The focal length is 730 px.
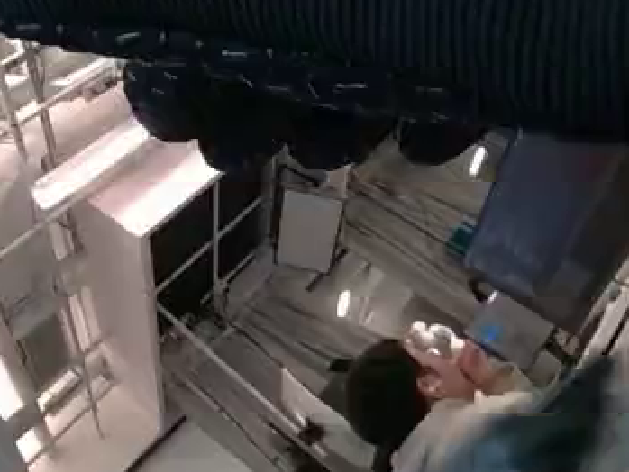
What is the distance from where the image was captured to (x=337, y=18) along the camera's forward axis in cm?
6.7

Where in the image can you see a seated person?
(446, 453)

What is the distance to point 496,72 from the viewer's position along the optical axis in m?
0.064

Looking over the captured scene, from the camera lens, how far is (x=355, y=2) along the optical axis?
66mm

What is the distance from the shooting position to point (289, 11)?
69 millimetres
